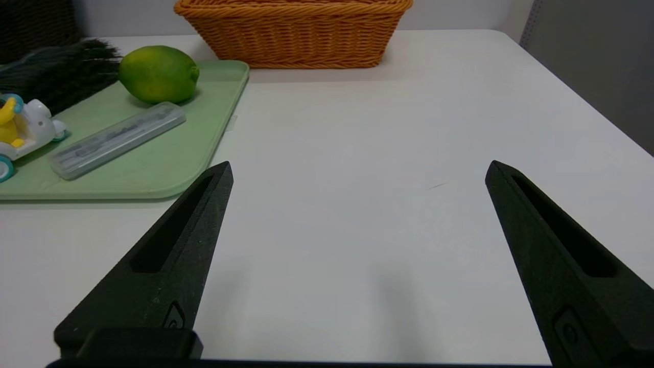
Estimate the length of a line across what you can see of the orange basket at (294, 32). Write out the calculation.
Actual size ≈ 24.7 cm
Edge pixels: (199, 34), (393, 34)
Size in pixels = 393 − 199 = 194 px
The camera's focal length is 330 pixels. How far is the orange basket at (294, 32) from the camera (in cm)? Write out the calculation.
Distance from the camera = focal length × actual size ÷ size in pixels = 330 × 24.7 ÷ 194 = 42.0 cm
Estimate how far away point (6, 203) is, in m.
0.27
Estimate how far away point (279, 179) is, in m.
0.28
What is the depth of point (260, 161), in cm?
30.2
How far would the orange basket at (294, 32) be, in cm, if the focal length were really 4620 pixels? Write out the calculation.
Distance from the camera = focal length × actual size ÷ size in pixels = 4620 × 24.7 ÷ 194 = 588.2 cm
